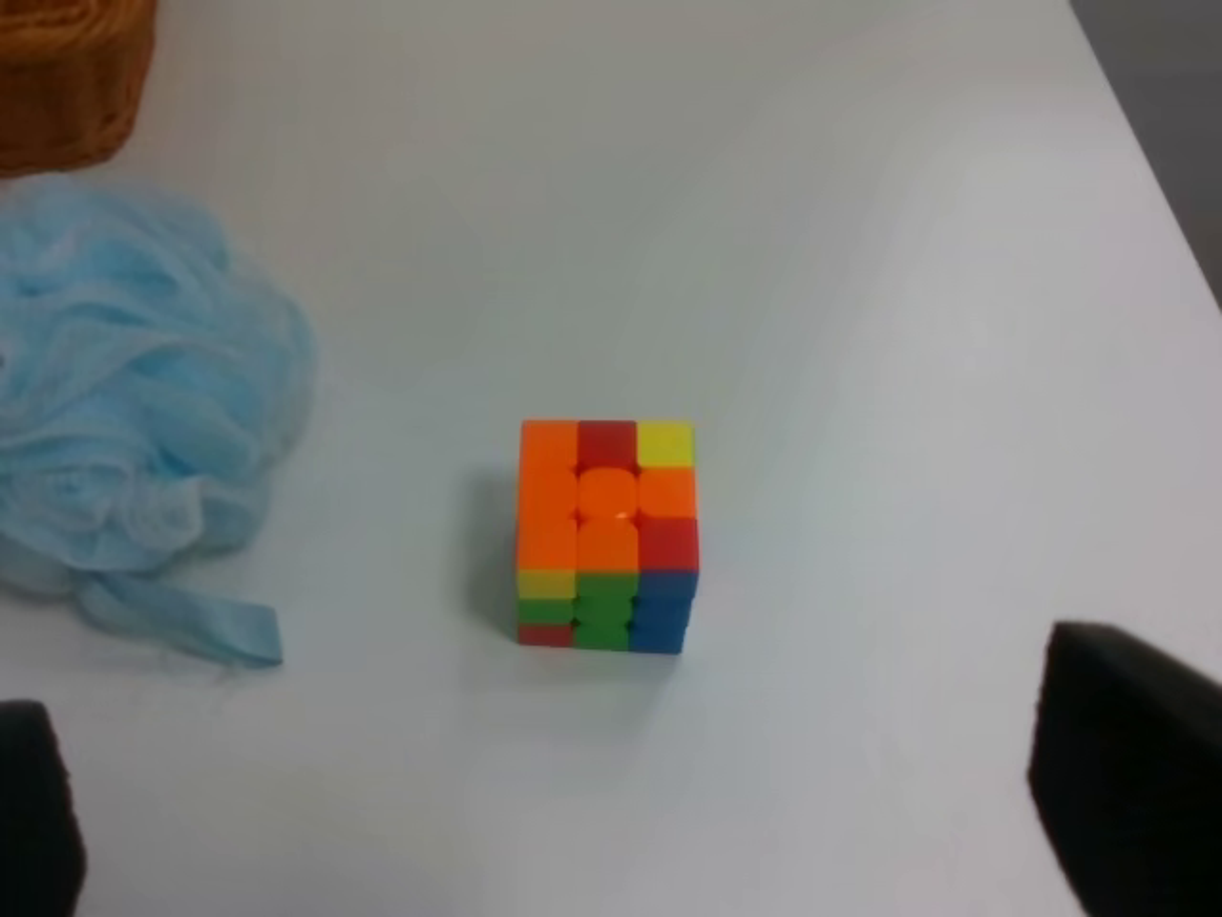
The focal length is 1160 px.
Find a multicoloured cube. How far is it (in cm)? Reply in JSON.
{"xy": [608, 539], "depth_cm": 31.7}
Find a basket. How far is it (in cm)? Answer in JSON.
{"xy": [73, 56], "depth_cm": 40.5}
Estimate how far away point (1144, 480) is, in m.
0.412
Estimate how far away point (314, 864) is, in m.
0.323
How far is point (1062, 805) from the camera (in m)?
0.114
